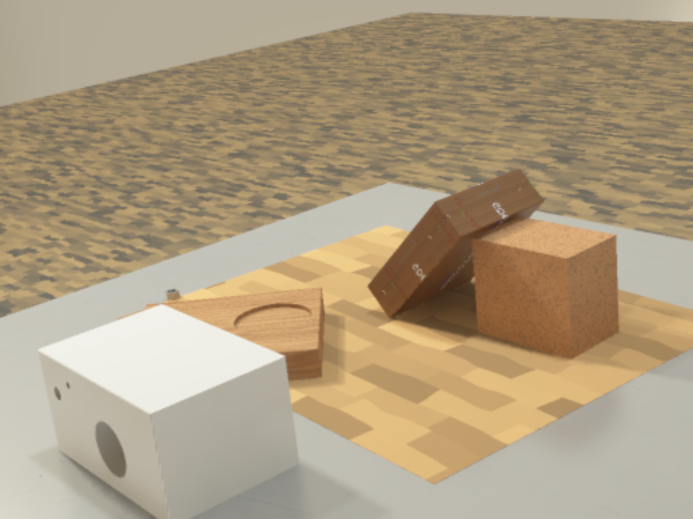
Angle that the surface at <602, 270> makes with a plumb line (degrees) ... 0 degrees
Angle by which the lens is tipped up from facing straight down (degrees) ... 71 degrees
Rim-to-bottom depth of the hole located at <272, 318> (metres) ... 0.003 metres
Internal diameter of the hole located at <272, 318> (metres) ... 0.049 metres
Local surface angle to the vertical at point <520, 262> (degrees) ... 0 degrees
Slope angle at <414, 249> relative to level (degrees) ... 90 degrees
